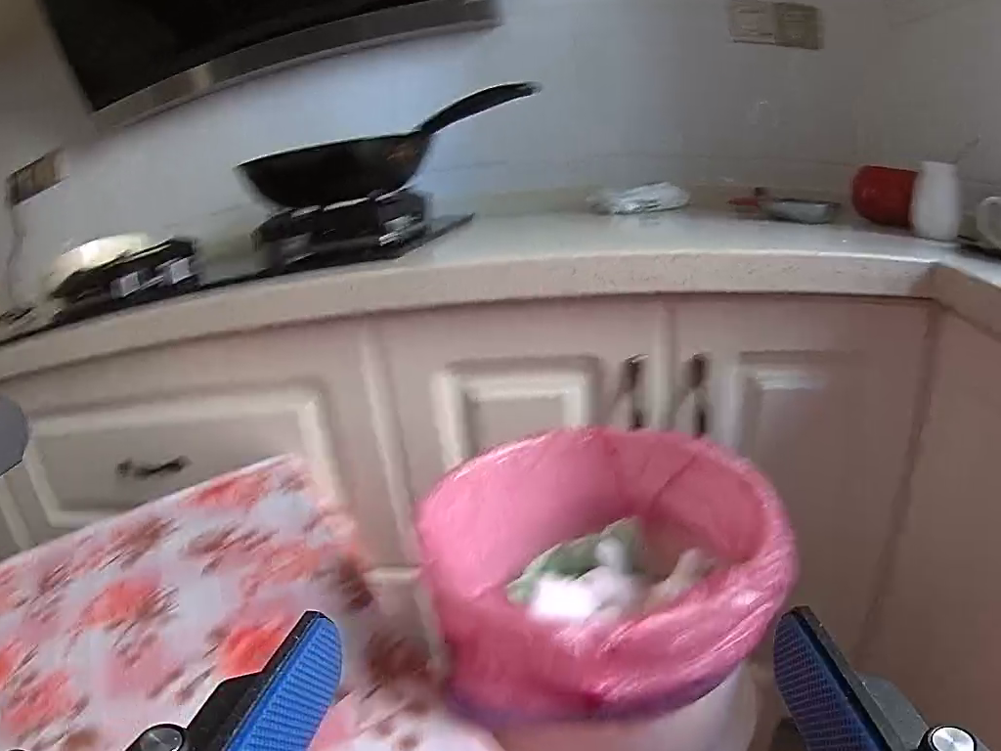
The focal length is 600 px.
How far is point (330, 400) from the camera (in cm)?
63.0
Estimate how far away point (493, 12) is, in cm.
80.4
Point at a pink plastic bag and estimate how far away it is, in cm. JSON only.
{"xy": [530, 496], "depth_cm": 49.4}
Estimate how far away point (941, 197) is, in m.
0.63
